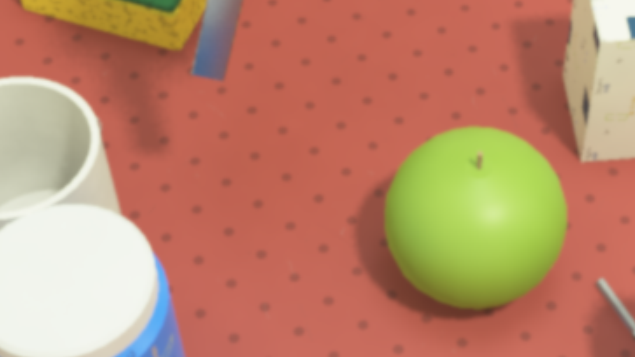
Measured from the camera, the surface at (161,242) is 71.9 centimetres away.
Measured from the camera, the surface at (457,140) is 65.6 centimetres away.
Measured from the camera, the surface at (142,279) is 57.9 centimetres away.
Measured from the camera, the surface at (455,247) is 63.5 centimetres away.
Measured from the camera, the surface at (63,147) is 70.5 centimetres away.
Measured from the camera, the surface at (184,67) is 78.4 centimetres away.
